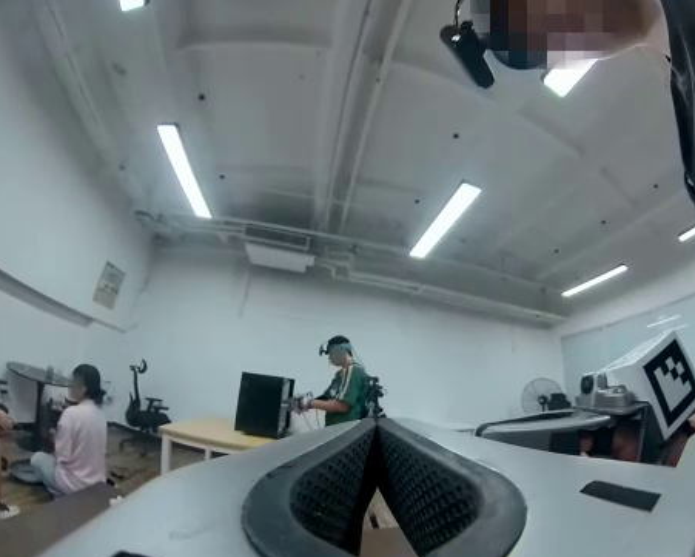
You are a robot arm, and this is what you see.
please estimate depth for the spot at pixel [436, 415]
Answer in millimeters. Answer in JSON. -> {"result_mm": 3166}
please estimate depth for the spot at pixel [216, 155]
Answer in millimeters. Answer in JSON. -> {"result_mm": 2608}
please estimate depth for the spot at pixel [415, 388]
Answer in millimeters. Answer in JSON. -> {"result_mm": 3326}
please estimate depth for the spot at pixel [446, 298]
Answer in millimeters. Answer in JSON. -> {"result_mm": 3906}
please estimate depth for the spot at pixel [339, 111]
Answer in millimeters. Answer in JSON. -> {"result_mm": 1956}
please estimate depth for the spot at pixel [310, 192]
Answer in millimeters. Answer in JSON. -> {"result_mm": 3140}
